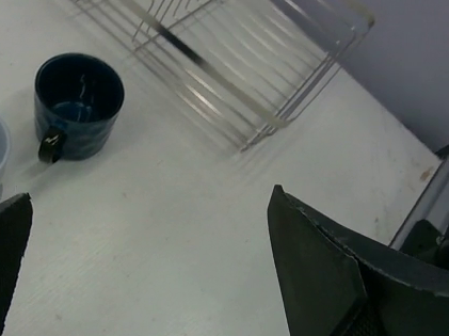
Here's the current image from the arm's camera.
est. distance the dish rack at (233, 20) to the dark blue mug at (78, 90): 32.0 cm
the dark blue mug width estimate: 8.6 cm
